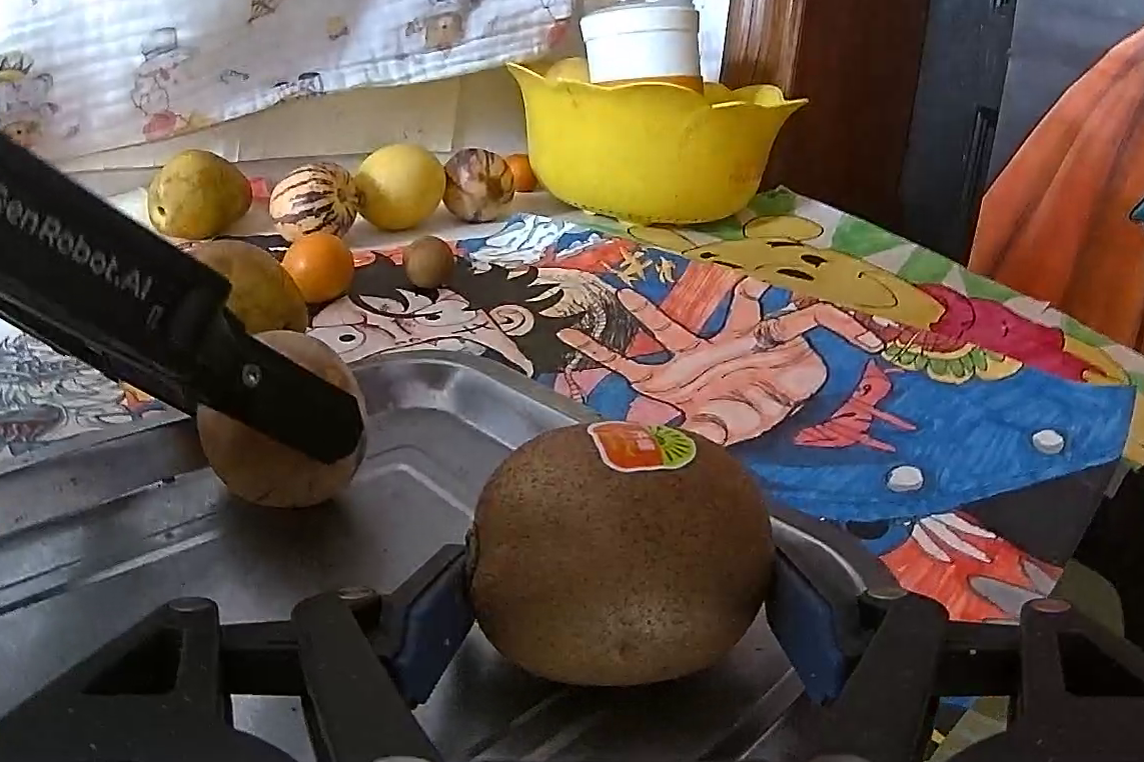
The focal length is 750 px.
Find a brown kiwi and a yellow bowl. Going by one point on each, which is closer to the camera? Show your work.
Brown kiwi: pixel (611, 577), depth ≈ 11.7 cm
Yellow bowl: pixel (644, 153), depth ≈ 46.4 cm
Depths: 11.7 < 46.4
Closer: brown kiwi
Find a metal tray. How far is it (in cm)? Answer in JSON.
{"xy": [10, 609], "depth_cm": 13.8}
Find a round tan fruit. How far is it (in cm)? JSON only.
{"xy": [265, 474], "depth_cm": 17.7}
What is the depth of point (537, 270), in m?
0.41
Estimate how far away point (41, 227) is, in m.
0.09
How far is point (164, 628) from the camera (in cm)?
7.5
